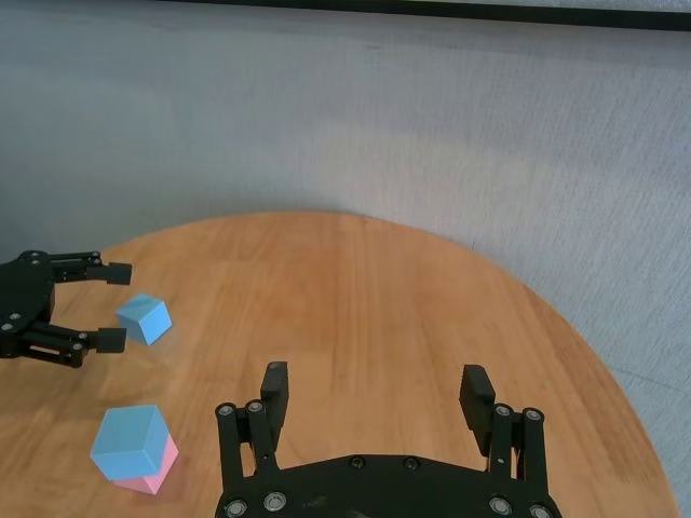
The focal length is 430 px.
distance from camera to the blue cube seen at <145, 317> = 368 millimeters
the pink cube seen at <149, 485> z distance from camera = 259 millimeters
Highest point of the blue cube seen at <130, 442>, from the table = 59 millimeters
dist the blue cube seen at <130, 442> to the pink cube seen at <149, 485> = 38 millimeters
